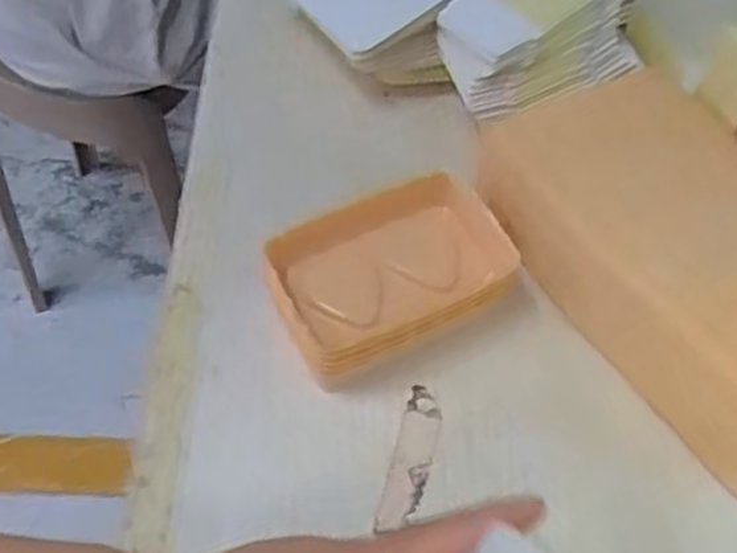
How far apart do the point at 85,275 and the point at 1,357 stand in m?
0.160

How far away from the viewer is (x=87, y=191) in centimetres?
133.8

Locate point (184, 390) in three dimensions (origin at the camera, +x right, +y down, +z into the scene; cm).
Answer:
(-8.0, 5.0, 37.6)

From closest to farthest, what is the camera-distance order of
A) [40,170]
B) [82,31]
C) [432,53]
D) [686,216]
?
1. [686,216]
2. [432,53]
3. [82,31]
4. [40,170]

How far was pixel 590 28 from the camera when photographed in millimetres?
420

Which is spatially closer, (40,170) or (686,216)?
(686,216)

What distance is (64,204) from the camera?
52.36 inches

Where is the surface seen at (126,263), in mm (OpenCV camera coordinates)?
(-353, -18, 1268)

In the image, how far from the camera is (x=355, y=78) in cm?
47.1

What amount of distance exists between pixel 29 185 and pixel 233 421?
1094 millimetres

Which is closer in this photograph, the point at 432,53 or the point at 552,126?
the point at 552,126

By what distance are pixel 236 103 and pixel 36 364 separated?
32.87 inches

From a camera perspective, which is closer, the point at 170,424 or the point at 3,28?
the point at 170,424

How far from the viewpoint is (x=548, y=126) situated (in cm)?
38.2

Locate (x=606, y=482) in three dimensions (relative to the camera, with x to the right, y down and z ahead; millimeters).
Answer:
(101, 87, 364)

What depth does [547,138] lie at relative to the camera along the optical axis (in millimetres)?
380

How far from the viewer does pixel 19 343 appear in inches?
47.45

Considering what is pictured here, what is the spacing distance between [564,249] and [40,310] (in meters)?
1.018

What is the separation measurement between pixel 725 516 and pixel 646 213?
0.420ft

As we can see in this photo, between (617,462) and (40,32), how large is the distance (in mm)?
645

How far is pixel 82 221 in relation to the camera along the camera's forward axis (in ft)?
4.329

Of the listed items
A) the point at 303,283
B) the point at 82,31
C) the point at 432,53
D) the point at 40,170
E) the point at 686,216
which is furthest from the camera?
the point at 40,170

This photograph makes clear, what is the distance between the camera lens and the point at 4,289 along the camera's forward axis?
4.087 feet
